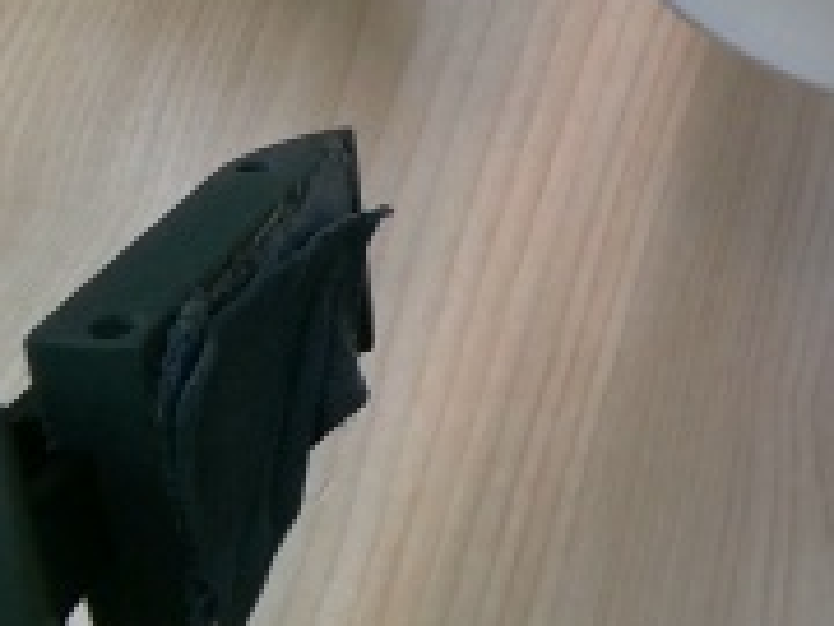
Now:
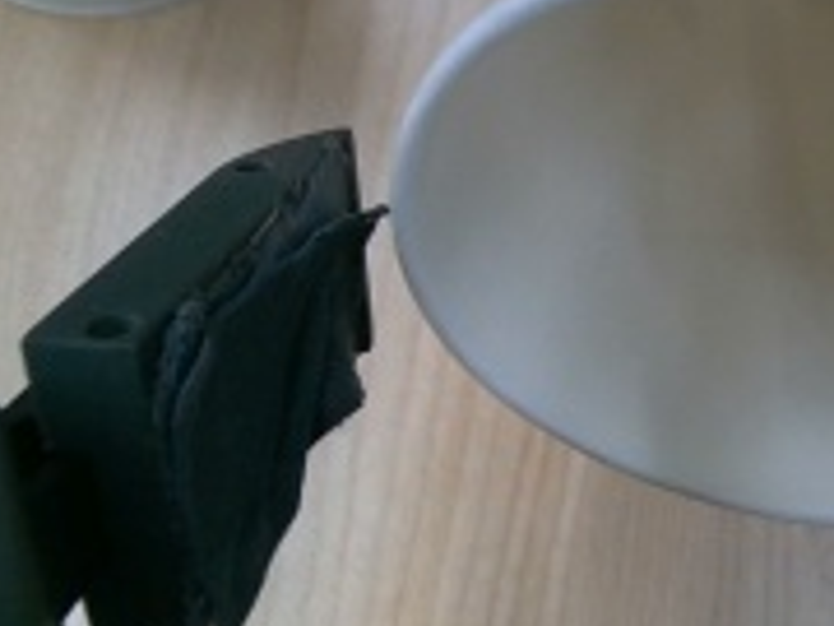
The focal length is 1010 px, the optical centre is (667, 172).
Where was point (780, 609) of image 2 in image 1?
[784, 549]
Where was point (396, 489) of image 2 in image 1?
[422, 390]
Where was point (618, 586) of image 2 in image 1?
[629, 508]
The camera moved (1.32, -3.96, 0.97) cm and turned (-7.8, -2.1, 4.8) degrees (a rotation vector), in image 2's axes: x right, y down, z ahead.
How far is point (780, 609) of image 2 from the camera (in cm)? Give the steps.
Same point in image 1: (784, 549)
Lens distortion: small
Without the rotation = (784, 549) rotated by (7.8, 2.1, -4.8) degrees = (841, 389)
Shift in y = 389 − 609 = -220 px
Pixels from centre = 389 − 172 = 217 px
Depth = (focal length × move down − pixels from centre × move ahead) / shift = (1010 × (-3.96) − 217 × 0.97) / (-220) = (-3999.6 − 210.49) / (-220) = -4210.09 / (-220) = 19.1 cm
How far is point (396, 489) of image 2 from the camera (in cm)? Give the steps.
Same point in image 1: (422, 390)
Lens distortion: small
Without the rotation = (422, 390) rotated by (7.8, 2.1, -4.8) degrees = (478, 266)
Shift in y = 266 − 489 = -223 px
Pixels from centre = 266 − 172 = 94 px
Depth = (focal length × move down − pixels from centre × move ahead) / shift = (1010 × (-3.96) − 94 × 0.97) / (-223) = (-3999.6 − 91.18) / (-223) = -4090.78 / (-223) = 18.3 cm
